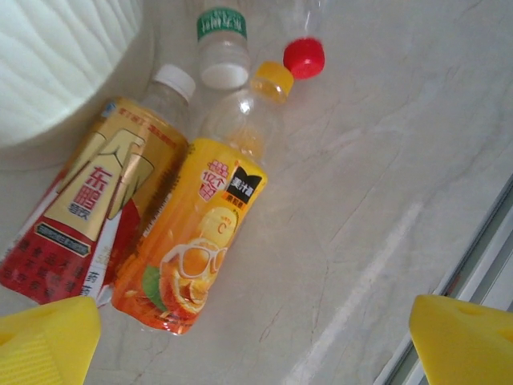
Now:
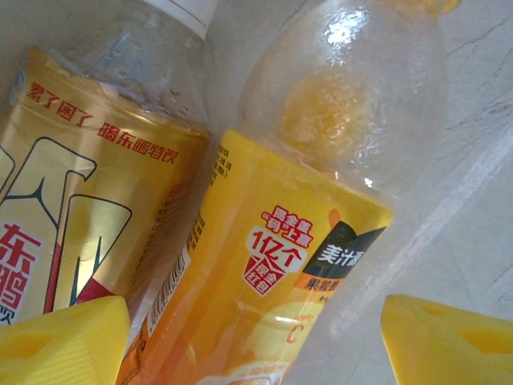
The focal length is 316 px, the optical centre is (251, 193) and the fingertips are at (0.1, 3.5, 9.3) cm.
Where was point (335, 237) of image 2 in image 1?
[238, 173]
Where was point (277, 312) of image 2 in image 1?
[213, 211]
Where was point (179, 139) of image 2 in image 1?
[177, 139]
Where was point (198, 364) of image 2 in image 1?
[173, 239]
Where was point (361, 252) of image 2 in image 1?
[251, 188]
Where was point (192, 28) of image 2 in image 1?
[183, 96]
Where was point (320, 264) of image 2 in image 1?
[232, 187]
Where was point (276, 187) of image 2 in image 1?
[214, 152]
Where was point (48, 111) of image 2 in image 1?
[127, 118]
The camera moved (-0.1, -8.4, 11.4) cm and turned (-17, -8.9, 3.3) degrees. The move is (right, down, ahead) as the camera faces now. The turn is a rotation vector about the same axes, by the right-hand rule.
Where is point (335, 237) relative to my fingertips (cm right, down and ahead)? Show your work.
Same point in image 1: (238, 173)
Lens distortion: small
With the camera's turn undone = (238, 173) rotated by (17, 8.9, -3.3) degrees = (284, 73)
Parallax in y = 73 - 237 = -164 px
Pixels from centre = 73 - 193 = -120 px
Depth = (focal length · move down - pixels from centre · move ahead) / parallax = (316 · (-8.4) - (-120) · 11.4) / (-164) = (-2654.4 - (-1368)) / (-164) = -1286.4 / (-164) = 7.8 cm
Right of the camera = (x - centre x) · depth / focal length = (335 - 251) · 7.8 / 316 = 2.1 cm
Down from the camera = (y - centre y) · depth / focal length = (237 - 193) · 7.8 / 316 = 1.1 cm
From the fingertips = (right, down, depth) - fingertips = (2.1, 1.1, 7.8) - (0.1, 3.5, 9.3) = (2.0, -2.4, -1.5) cm
Would the fingertips close on that exact spot? no
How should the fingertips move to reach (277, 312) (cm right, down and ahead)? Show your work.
Same point in image 1: (213, 211)
Lens distortion: small
With the camera's turn undone = (213, 211) rotated by (17, 8.9, -3.3) degrees = (261, 117)
Parallax in y = 117 - 312 = -195 px
Pixels from centre = 117 - 193 = -76 px
Depth = (focal length · move down - pixels from centre · move ahead) / parallax = (316 · (-8.4) - (-76) · 11.4) / (-195) = (-2654.4 - (-866.4)) / (-195) = -1788 / (-195) = 9.2 cm
Right of the camera = (x - centre x) · depth / focal length = (277 - 251) · 9.2 / 316 = 0.8 cm
Down from the camera = (y - centre y) · depth / focal length = (312 - 193) · 9.2 / 316 = 3.5 cm
From the fingertips = (right, down, depth) - fingertips = (0.8, 3.5, 9.2) - (0.1, 3.5, 9.3) = (0.7, 0.0, -0.1) cm
Would the fingertips close on that exact spot? yes
